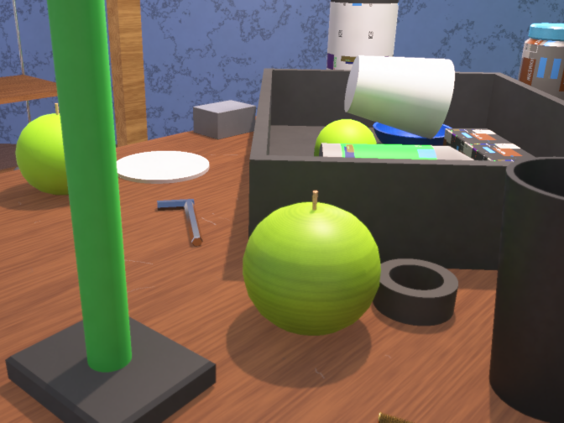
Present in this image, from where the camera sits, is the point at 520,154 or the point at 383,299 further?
the point at 520,154

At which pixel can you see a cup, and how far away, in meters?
(558, 288), 0.241 meters

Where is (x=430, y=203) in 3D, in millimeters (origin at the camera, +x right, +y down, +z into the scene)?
(98, -5, 389)

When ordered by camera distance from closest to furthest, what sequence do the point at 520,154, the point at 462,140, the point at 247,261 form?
1. the point at 247,261
2. the point at 520,154
3. the point at 462,140

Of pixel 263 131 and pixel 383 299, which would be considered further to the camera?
pixel 263 131

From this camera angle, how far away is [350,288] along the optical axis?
0.292 meters

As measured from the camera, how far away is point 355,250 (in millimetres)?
296

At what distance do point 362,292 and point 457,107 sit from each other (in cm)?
52.5

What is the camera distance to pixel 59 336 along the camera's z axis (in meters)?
0.288

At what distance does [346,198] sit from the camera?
1.269ft

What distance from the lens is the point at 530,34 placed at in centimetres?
68.1

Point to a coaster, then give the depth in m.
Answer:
(162,167), 0.582 m

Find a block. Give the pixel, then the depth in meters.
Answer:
[224,119], 0.700 meters

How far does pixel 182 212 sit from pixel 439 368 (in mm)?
257

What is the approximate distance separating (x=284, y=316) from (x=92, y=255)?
0.106 m

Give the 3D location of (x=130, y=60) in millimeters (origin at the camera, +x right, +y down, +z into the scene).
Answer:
(-670, -667, 2520)

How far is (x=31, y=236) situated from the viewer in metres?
0.430

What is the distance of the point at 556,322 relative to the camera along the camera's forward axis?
24.8cm

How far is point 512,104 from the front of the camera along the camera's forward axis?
2.247 ft

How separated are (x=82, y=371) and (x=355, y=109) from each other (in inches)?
16.38
